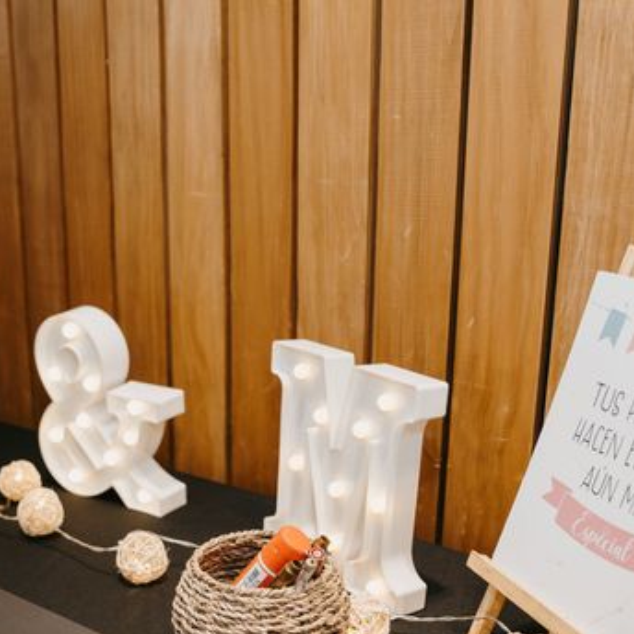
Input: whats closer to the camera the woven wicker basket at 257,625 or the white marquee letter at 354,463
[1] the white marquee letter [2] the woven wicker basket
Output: 2
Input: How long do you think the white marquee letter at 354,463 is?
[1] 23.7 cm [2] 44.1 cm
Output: 1
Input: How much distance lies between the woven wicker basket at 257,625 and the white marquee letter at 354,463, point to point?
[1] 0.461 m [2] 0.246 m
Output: 2
